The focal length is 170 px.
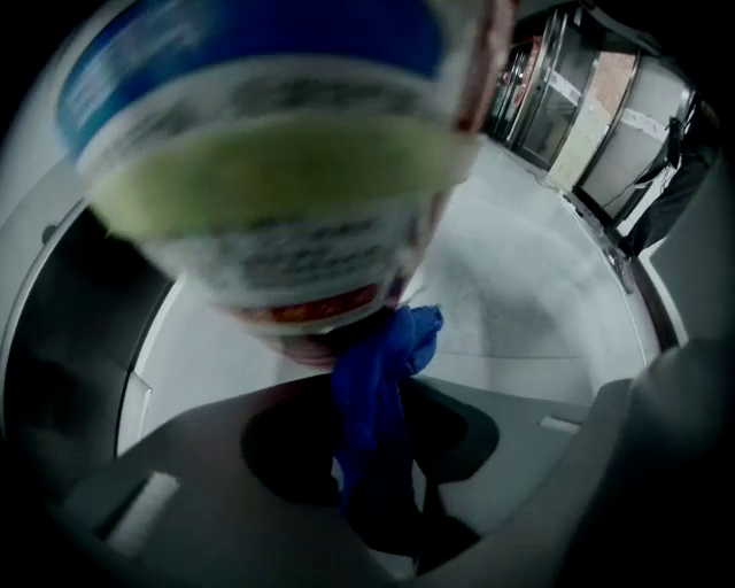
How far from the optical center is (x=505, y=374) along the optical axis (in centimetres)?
17.0

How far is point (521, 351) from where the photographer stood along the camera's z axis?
0.616ft

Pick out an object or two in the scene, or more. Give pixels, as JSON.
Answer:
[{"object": "blue cloth", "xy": [385, 361]}, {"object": "extinguisher", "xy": [276, 172]}]

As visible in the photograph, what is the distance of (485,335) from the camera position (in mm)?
200

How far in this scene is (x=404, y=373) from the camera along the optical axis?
0.086 meters

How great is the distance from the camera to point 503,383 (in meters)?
0.165

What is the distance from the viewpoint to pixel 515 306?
231 millimetres

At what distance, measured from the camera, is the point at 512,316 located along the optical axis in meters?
0.220
